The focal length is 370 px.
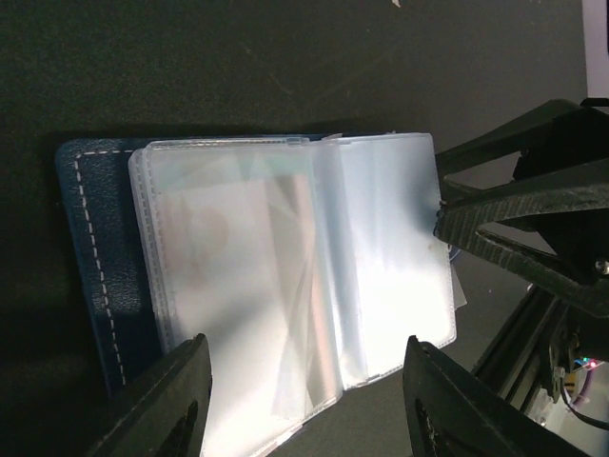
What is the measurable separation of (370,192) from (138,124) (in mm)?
84

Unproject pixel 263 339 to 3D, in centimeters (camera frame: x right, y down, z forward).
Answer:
(-1.3, 3.3, 11.4)

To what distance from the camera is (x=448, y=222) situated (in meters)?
0.149

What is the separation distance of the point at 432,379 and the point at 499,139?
13.7cm

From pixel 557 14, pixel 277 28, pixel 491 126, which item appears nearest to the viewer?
pixel 277 28

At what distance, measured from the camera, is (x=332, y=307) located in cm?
13.7

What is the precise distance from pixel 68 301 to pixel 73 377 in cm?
1.8

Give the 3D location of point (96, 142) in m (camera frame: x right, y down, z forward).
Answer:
(-0.050, -0.022, 0.089)

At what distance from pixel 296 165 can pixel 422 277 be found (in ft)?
0.256

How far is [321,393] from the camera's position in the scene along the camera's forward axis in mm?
132

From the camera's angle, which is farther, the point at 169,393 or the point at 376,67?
the point at 376,67

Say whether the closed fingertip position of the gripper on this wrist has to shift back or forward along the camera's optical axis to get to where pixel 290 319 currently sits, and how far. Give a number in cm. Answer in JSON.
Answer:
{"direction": "forward", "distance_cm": 2.7}

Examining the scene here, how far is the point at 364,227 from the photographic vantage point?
142 millimetres

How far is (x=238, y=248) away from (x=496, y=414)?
0.074 m

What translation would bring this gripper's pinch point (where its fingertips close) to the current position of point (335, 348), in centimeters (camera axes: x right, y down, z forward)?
(1.1, 1.0, 4.2)

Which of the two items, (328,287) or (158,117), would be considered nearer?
(158,117)

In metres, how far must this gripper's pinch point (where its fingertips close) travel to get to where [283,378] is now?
0.029

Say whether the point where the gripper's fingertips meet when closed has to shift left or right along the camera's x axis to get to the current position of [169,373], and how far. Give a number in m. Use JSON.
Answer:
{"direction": "left", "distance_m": 0.027}

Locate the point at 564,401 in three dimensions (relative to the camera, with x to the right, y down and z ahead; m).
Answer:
(0.274, 0.179, 0.390)

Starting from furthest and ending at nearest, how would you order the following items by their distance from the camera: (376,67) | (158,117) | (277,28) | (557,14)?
(557,14), (376,67), (277,28), (158,117)

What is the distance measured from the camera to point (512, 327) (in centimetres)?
30.8

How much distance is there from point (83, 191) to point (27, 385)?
0.146ft

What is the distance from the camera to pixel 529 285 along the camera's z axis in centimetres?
33.8

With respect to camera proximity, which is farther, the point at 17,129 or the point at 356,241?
the point at 356,241

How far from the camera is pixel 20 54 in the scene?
8.1 centimetres

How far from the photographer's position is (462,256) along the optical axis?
0.237m

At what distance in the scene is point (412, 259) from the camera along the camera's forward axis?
6.19 inches
